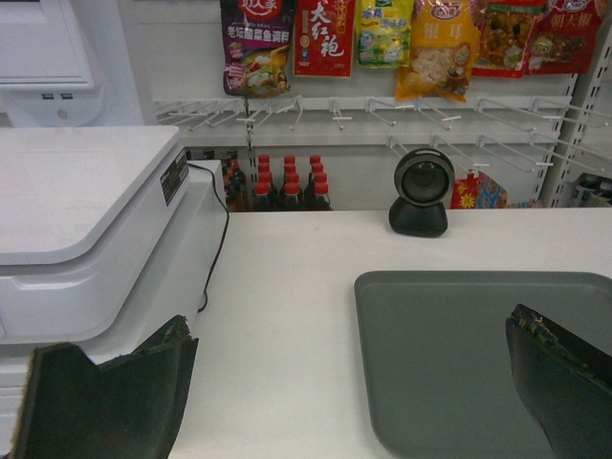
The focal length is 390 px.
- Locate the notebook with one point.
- Not in the image
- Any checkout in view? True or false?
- True
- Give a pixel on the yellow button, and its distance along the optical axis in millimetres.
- No yellow button visible
